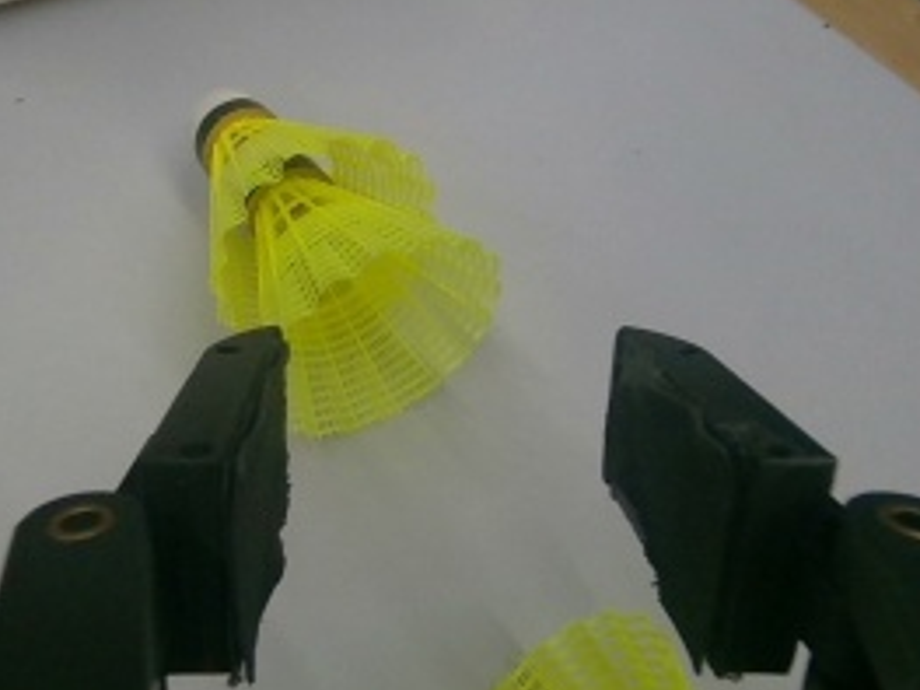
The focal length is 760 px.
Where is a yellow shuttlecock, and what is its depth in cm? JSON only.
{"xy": [341, 267], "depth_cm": 16.9}
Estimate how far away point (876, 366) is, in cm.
23.6
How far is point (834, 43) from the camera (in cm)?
31.2
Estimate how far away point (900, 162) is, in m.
0.282
